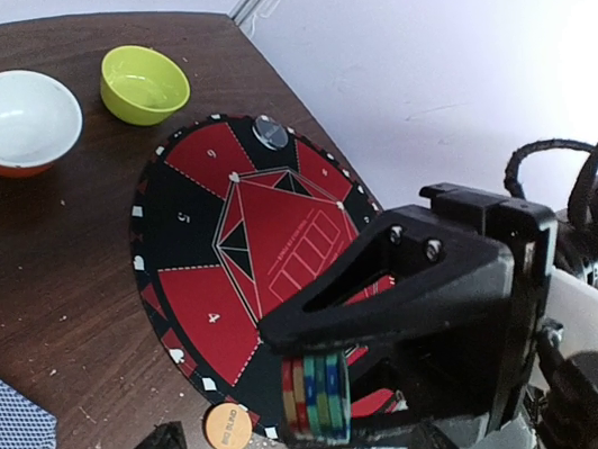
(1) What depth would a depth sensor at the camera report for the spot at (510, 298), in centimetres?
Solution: 10.6 cm
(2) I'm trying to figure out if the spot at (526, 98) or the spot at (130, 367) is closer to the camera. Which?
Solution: the spot at (130, 367)
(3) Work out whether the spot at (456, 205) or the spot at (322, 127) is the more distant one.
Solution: the spot at (322, 127)
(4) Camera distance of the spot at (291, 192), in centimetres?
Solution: 54.9 cm
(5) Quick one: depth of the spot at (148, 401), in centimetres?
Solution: 28.2 cm
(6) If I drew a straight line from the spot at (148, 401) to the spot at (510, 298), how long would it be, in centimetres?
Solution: 29.3 cm
